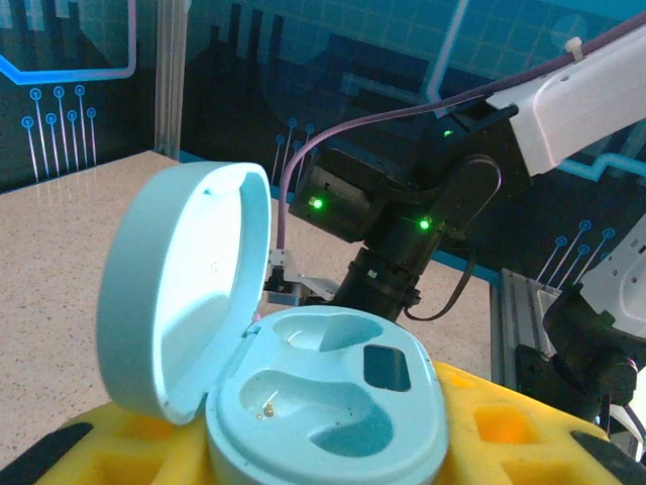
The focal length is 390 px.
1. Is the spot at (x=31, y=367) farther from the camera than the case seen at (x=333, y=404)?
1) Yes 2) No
1
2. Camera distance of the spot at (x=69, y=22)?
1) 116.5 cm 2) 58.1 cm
2
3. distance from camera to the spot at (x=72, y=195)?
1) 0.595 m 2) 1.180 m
1
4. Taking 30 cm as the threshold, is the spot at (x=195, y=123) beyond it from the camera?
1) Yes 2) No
1
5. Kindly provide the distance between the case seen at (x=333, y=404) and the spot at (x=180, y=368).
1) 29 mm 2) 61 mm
1
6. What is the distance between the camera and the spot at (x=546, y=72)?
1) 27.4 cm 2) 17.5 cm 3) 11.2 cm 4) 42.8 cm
1
